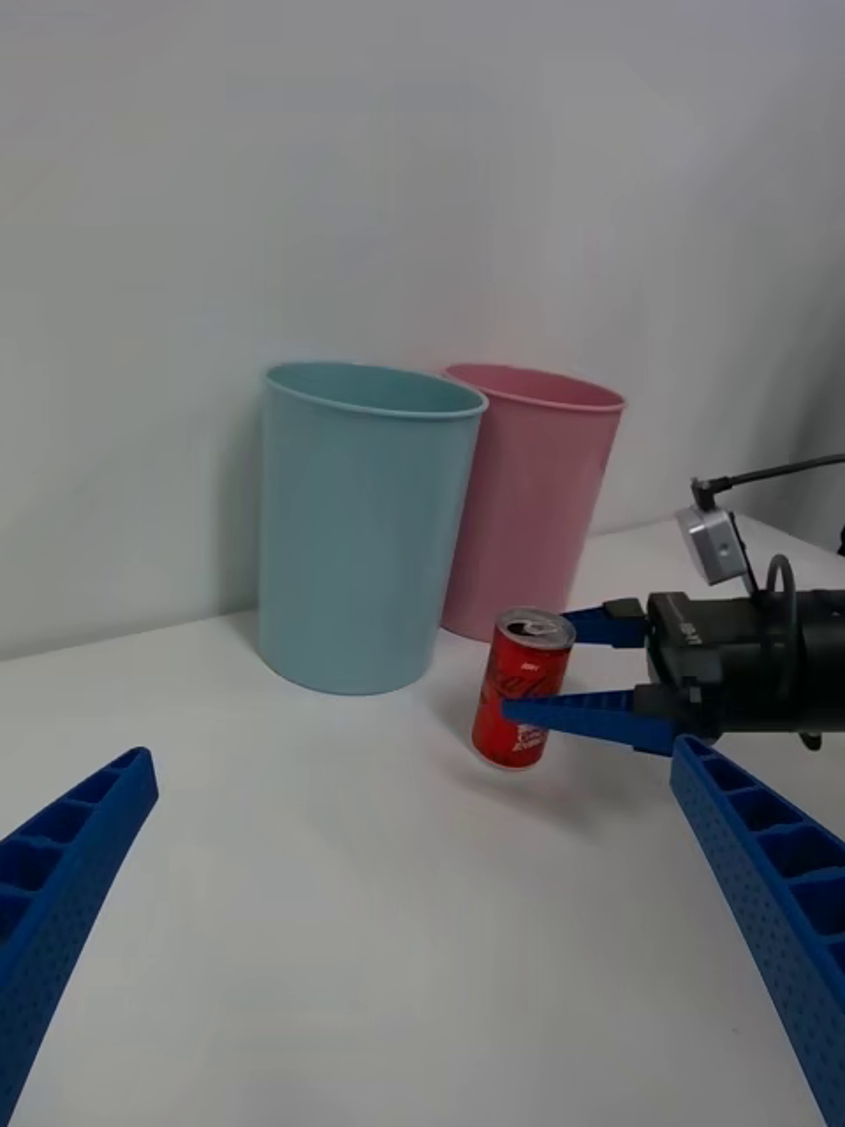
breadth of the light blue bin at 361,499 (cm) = 13.4
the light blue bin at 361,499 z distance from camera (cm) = 43.3
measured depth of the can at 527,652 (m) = 0.402
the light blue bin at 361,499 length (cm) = 25.9
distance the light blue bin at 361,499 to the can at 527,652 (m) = 0.138
